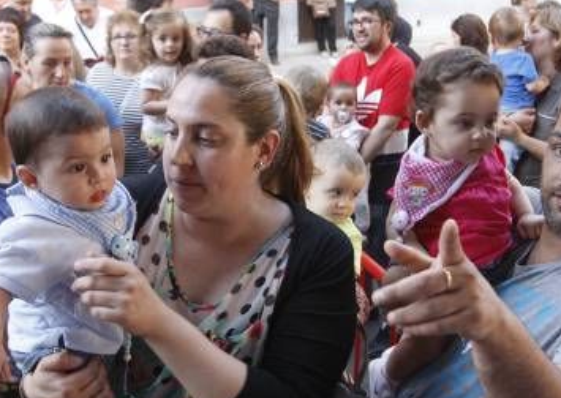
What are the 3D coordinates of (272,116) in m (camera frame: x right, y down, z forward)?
(-0.02, -0.17, 1.58)

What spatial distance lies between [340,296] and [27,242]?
66 cm

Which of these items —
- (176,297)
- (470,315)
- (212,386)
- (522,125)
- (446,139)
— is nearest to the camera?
(470,315)

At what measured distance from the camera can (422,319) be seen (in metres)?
1.06

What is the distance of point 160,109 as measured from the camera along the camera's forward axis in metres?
3.53

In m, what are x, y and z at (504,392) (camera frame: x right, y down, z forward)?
(0.35, 0.30, 1.13)

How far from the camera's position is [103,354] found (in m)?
1.48

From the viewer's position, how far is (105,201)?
167cm

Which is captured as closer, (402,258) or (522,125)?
(402,258)

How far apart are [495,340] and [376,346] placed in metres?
2.67

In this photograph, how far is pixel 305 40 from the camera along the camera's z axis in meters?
14.3

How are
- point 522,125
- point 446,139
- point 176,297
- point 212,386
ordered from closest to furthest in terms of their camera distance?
point 212,386, point 176,297, point 446,139, point 522,125

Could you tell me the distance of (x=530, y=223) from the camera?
213 cm

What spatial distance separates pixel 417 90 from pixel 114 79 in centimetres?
221

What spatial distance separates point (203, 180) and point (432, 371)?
2.27ft

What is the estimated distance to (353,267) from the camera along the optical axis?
156cm

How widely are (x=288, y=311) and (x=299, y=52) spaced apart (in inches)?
505

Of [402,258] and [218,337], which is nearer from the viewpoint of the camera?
[402,258]

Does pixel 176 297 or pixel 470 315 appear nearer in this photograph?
pixel 470 315

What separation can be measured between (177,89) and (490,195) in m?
1.60

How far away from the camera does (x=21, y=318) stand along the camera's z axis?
1.59 m

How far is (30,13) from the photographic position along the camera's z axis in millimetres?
7793

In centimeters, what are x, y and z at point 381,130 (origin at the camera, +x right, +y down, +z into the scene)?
(59, -40, 435)
